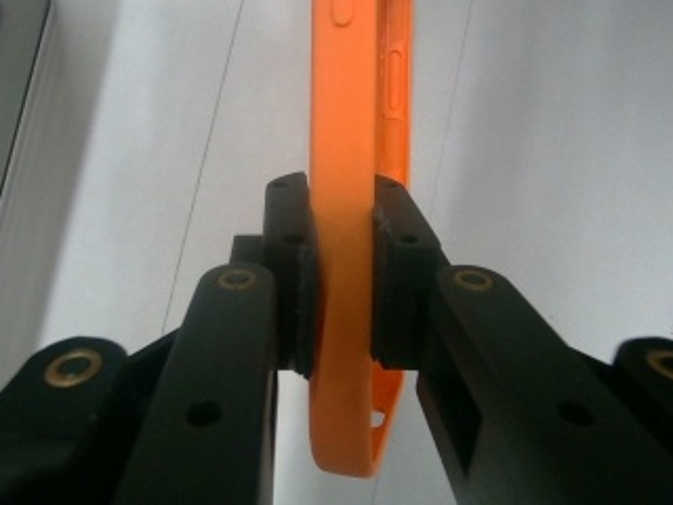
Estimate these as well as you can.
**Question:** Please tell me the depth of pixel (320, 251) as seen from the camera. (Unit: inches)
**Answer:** 3.0 in

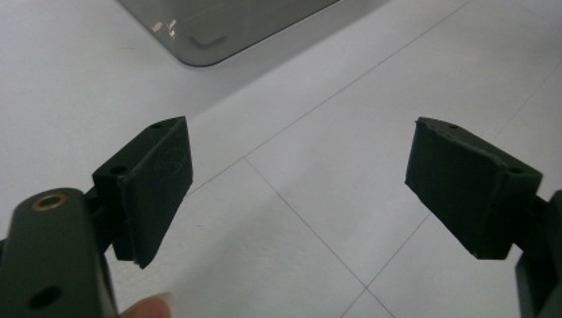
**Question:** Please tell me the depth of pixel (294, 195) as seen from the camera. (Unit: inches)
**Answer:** 6.3 in

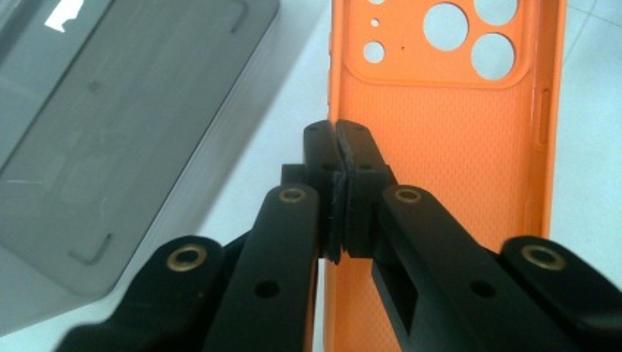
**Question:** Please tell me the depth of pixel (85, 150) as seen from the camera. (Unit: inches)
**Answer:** 7.8 in

